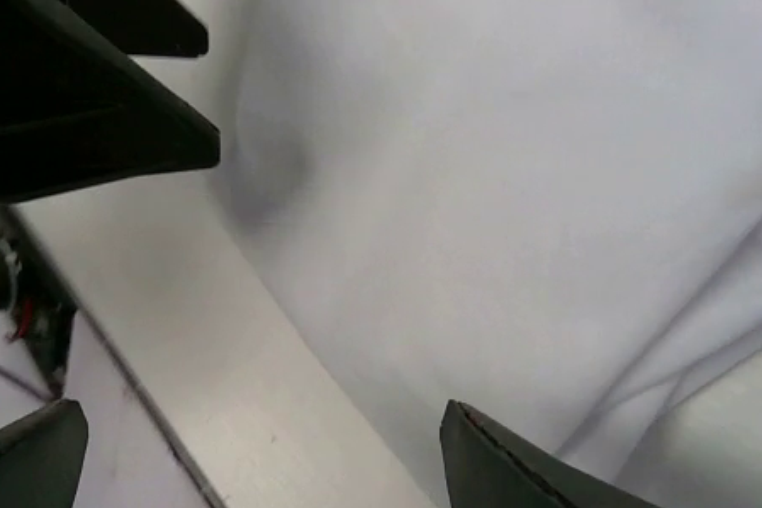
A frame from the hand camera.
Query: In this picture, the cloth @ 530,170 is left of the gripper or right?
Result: Should be right.
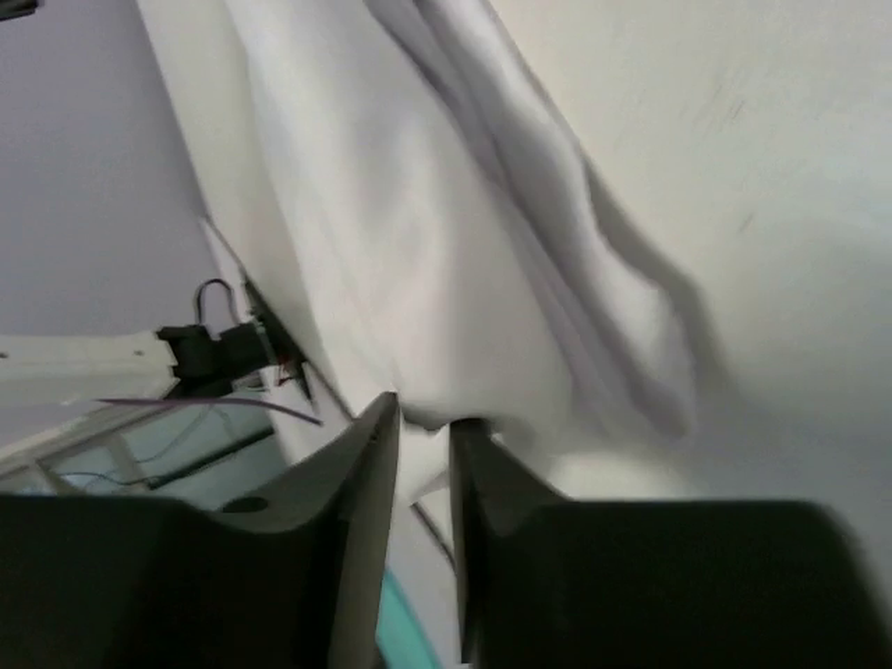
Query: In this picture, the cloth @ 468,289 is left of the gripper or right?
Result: Should be right.
